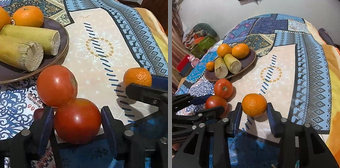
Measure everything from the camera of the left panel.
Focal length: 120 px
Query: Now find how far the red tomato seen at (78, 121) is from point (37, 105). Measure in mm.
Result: Roughly 65 mm.
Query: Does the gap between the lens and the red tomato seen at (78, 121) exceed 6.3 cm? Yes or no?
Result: Yes.
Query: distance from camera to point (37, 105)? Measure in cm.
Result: Roughly 14.2 cm.
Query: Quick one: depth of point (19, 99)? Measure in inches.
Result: Roughly 5.4 in.
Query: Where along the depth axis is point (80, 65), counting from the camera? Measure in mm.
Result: Roughly 191 mm.
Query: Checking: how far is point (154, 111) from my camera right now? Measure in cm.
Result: Roughly 17.0 cm.
